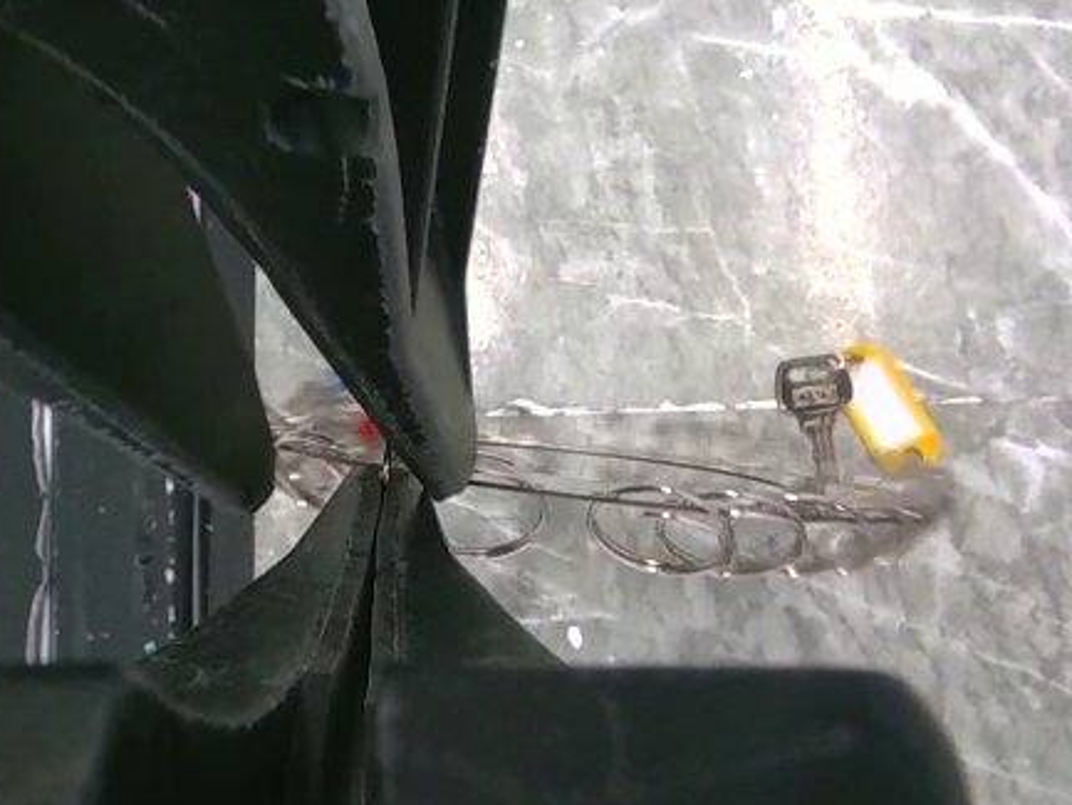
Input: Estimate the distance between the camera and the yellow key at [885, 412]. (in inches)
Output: About 13.3 inches.
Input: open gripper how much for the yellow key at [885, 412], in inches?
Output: About 0.9 inches.
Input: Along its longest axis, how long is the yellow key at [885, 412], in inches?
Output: About 1.8 inches.
